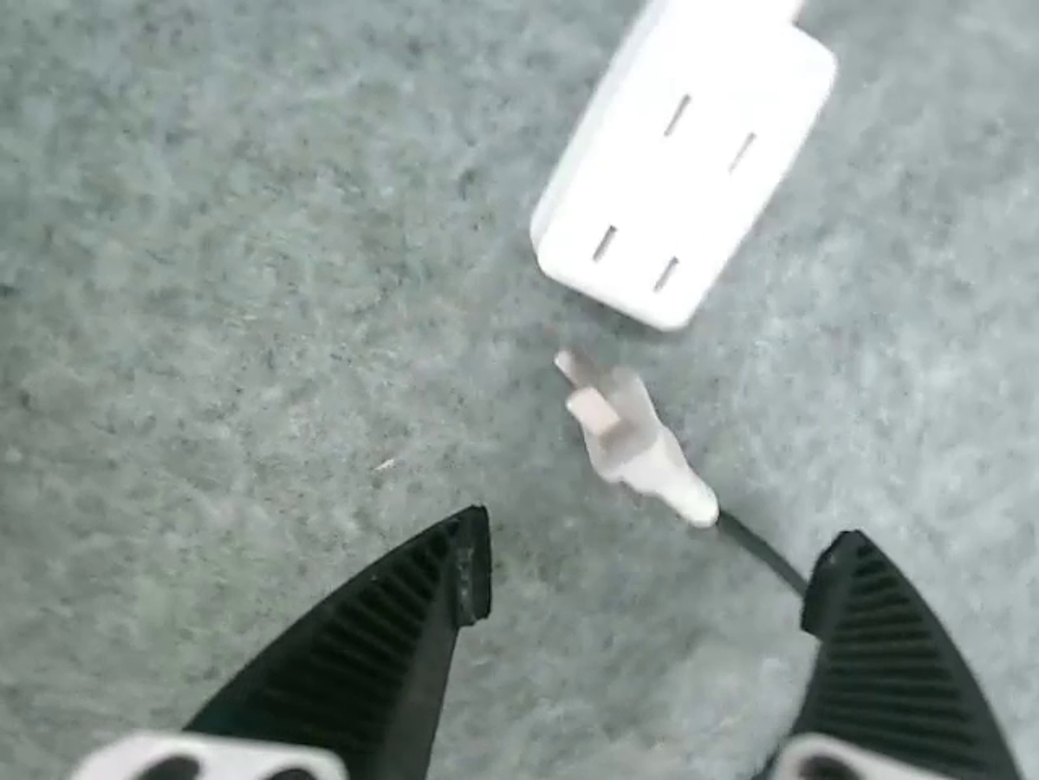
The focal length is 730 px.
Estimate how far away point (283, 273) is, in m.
0.133
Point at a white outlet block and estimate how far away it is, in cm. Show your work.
Location: (682, 163)
Edges: (593, 96), (773, 190)
Size in the image = √((773 - 593)² + (190 - 96)²) = 203 px
Actual size ≈ 3.3 cm
Distance from the camera = focal length × actual size / size in the image = 730 × 3.3 / 203 = 11.9 cm
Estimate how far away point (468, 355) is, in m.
0.146
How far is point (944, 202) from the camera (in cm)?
14.4
